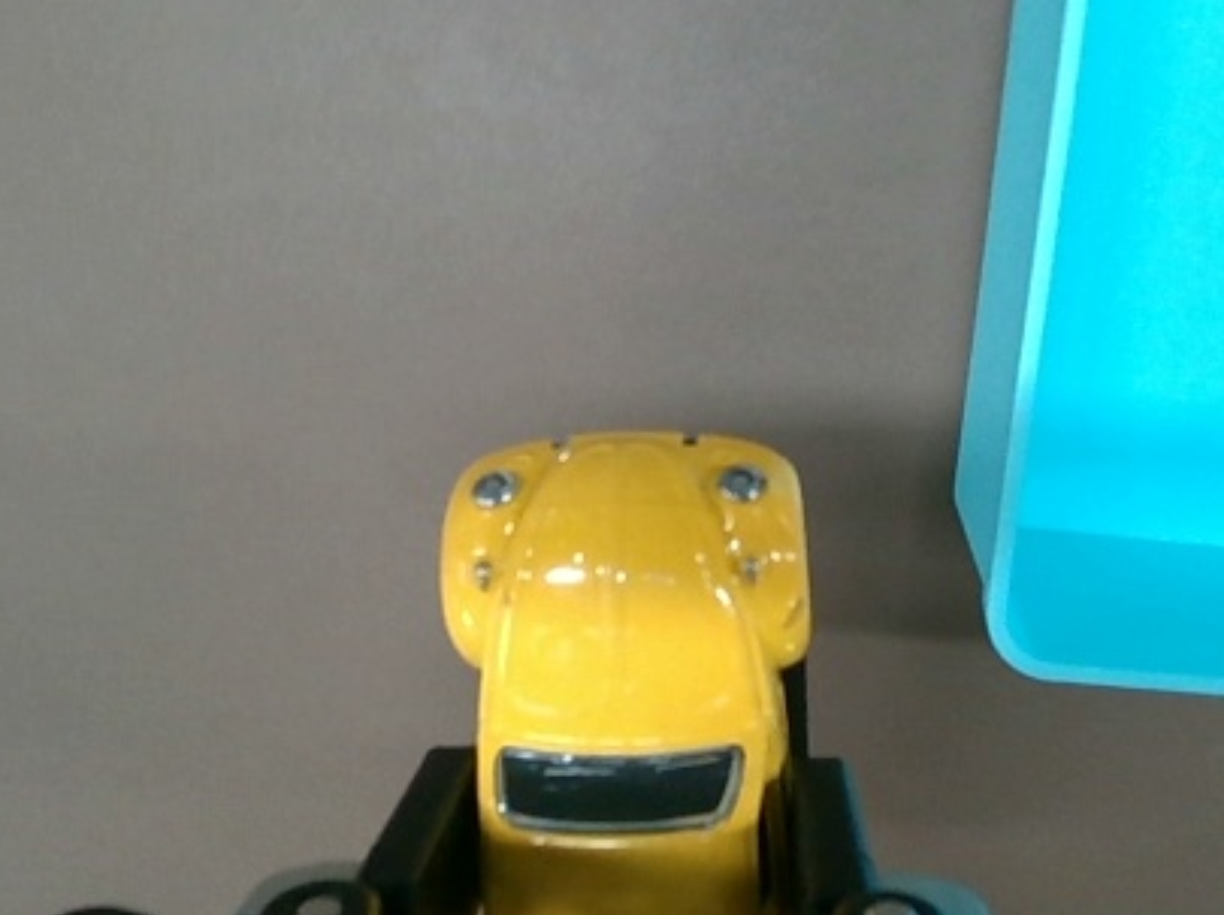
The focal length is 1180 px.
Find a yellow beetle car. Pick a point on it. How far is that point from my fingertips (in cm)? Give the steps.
Where the fingertips would meet: pixel (634, 863), depth ≈ 16.4 cm
Yellow beetle car: pixel (627, 605), depth ≈ 14.2 cm
Ahead = object depth - fingertip depth = 14.2 - 16.4 = -2.2 cm
Right of the fingertips ≈ 0.1 cm
Down from the fingertips ≈ -4.0 cm
Total distance = √(ahead² + right² + down²) = √((-2.2)² + 0.1² + (-4.0)²) = 4.6 cm
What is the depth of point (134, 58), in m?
0.334
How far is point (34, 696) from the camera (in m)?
0.365
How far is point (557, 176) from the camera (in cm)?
33.3
